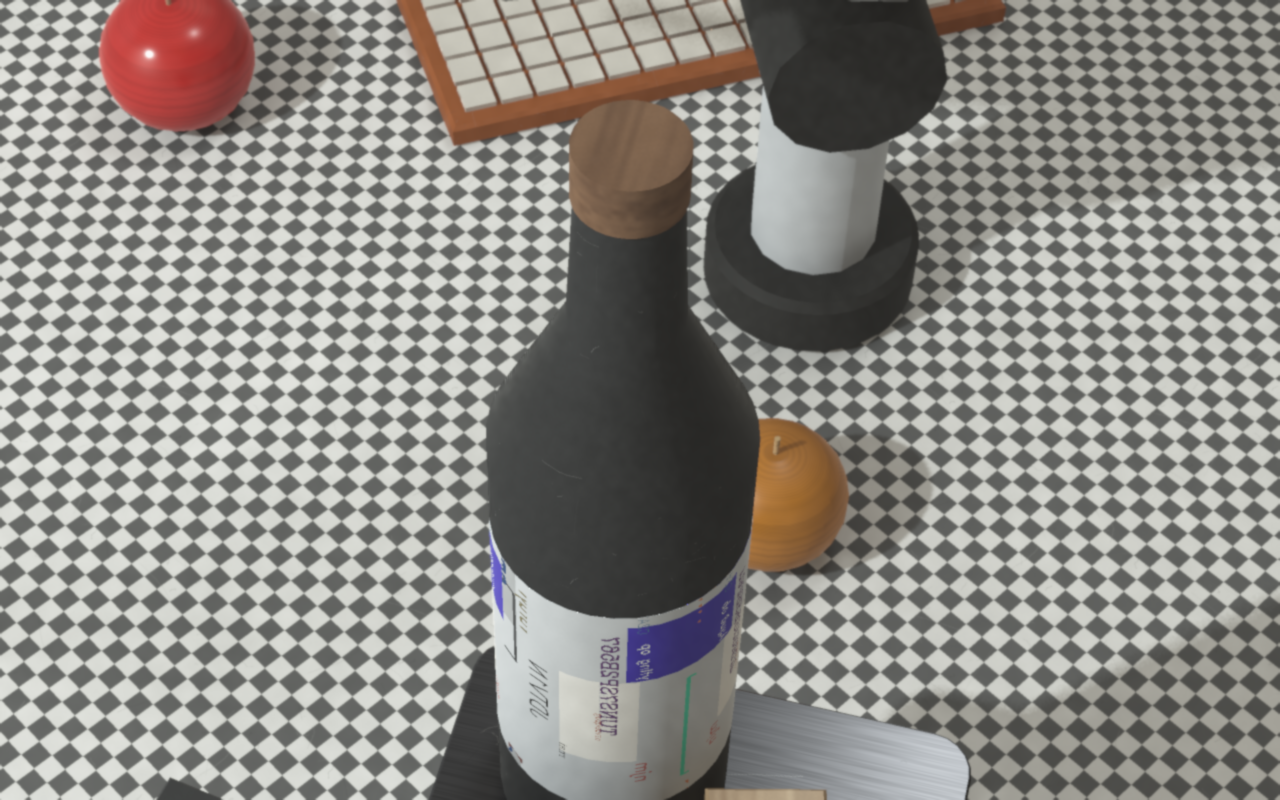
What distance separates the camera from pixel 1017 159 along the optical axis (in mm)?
1258

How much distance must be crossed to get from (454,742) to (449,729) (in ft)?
0.695

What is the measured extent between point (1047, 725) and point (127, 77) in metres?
0.537

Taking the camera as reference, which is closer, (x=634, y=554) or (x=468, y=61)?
(x=634, y=554)

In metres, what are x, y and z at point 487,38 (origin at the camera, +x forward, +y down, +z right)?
(1.278, -0.185, -0.078)

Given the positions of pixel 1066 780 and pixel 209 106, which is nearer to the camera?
pixel 1066 780

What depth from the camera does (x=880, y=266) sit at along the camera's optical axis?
1.166 metres

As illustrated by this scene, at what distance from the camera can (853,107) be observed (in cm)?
105.8

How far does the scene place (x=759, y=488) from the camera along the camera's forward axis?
1058 millimetres

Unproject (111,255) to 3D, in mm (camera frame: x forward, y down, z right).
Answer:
(1206, -70, -255)

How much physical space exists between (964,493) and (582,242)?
0.549 meters

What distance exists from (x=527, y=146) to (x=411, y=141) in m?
0.058

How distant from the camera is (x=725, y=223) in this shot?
1.181m

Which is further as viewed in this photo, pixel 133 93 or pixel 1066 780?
pixel 133 93

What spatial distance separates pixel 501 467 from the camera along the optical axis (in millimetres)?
677

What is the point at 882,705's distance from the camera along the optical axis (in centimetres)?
106.2

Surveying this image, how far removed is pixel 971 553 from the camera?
1.111m
